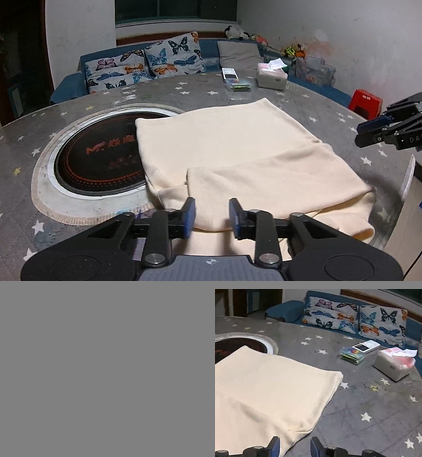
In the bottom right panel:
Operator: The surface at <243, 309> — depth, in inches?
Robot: 100in
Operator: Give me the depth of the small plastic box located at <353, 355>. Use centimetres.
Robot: 47cm
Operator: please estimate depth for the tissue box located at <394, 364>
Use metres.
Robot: 0.42m
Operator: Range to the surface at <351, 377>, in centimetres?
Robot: 40cm
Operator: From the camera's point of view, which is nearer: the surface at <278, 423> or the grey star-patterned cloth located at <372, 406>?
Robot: The surface at <278, 423>
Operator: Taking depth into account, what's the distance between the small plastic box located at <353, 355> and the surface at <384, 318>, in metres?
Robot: 1.65m
